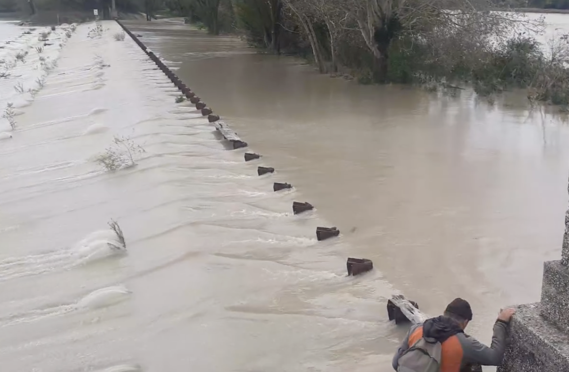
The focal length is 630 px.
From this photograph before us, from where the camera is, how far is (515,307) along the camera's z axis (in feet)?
11.0

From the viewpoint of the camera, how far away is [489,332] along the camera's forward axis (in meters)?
4.46

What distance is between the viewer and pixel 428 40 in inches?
619

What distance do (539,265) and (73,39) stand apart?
1458 inches

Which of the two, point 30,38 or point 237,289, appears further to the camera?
point 30,38

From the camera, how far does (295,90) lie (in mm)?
16566

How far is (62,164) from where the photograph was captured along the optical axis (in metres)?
9.35

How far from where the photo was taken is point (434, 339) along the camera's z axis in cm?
309

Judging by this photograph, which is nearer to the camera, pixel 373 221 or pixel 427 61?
pixel 373 221

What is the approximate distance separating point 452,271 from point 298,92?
11.2 meters

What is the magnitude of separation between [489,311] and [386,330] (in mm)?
876

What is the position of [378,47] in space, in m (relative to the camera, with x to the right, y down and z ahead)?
(2.51, -3.68, 16.58)

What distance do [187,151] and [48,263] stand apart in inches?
163

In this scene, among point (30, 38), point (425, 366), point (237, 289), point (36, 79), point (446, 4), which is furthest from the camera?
point (30, 38)

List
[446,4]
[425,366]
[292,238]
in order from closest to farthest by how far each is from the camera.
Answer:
[425,366], [292,238], [446,4]

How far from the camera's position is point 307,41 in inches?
890

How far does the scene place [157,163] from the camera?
29.4 ft

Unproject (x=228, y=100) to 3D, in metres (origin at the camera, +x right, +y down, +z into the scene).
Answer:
(-1.34, -2.06, 15.21)

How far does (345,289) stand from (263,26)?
2195 cm

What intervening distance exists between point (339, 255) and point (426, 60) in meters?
11.4

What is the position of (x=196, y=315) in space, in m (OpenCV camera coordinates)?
(-0.66, 0.98, 4.83)

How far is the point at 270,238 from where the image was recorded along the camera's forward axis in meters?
6.27
